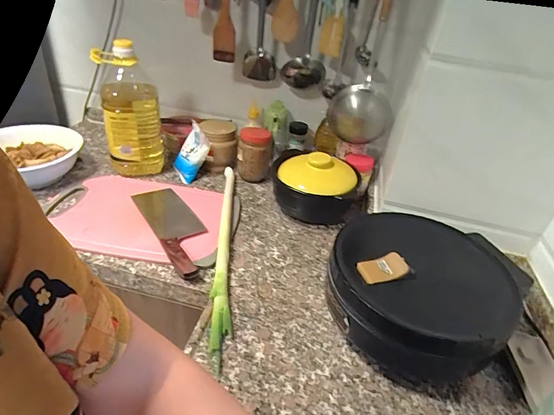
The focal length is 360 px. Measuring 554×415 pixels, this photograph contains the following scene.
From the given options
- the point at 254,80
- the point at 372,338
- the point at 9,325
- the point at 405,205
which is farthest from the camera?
the point at 254,80

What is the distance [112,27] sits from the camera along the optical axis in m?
1.061

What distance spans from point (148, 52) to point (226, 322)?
0.980m

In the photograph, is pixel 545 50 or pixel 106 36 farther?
pixel 106 36

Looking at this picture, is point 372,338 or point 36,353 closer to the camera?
point 36,353

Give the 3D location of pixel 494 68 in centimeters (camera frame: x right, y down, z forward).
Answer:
(38.7, -24.8, 64.1)

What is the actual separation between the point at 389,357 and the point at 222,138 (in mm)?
727

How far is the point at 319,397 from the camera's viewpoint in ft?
1.686

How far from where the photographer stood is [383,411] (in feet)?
1.669

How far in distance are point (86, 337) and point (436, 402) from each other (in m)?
0.505

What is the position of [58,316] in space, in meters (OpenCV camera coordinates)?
(-0.136, 0.068, 0.224)

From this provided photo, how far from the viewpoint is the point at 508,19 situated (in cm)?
44.3

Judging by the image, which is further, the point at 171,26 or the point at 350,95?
the point at 171,26

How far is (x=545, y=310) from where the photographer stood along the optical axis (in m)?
0.659

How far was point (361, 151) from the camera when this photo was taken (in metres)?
0.978

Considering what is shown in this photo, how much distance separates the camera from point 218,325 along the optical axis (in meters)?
0.593

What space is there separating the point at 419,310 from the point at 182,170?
0.712 meters

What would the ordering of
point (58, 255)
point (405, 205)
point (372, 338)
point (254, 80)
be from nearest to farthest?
point (58, 255) < point (372, 338) < point (405, 205) < point (254, 80)

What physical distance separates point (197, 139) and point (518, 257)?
2.691ft

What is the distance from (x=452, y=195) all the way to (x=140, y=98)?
0.782 m

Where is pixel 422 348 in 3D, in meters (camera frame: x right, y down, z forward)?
(0.195, 0.189, 0.481)

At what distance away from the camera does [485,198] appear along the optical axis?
772 mm

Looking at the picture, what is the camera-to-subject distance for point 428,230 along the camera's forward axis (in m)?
0.679
